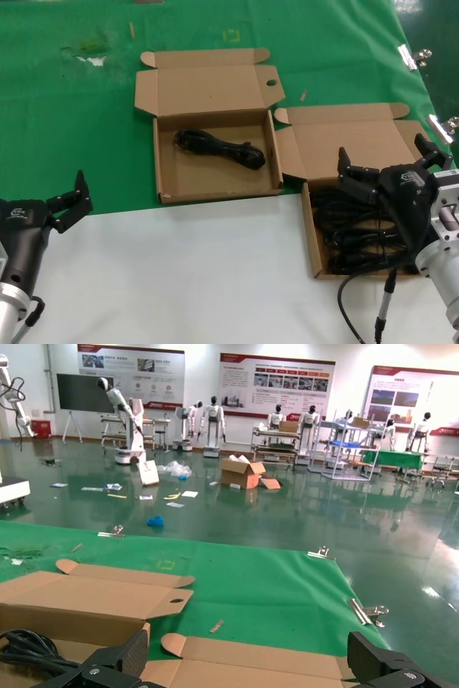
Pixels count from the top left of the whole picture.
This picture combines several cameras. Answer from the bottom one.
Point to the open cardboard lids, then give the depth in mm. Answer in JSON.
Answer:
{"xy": [94, 595], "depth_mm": 491}

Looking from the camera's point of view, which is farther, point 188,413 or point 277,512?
point 188,413

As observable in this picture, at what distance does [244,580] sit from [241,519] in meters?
2.552

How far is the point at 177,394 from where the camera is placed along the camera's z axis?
6.380m

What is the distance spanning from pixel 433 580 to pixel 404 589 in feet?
1.236

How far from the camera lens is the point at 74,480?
400.1 centimetres

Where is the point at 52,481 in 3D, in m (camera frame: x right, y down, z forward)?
(-2.453, -0.496, 3.830)

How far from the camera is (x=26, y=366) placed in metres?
6.075

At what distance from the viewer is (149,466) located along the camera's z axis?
412.7 cm

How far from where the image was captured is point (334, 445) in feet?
19.023

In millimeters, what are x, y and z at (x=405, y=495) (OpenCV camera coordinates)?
(3098, -398, 4946)

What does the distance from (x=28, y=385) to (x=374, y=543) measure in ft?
24.798

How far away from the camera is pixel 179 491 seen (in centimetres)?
395.6

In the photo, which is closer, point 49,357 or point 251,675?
point 251,675

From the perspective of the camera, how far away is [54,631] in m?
0.425

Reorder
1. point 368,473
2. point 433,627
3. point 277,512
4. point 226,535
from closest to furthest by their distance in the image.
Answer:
point 433,627
point 226,535
point 277,512
point 368,473

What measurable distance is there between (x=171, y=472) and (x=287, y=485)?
6.644 ft

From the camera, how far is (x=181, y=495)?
3.786 meters
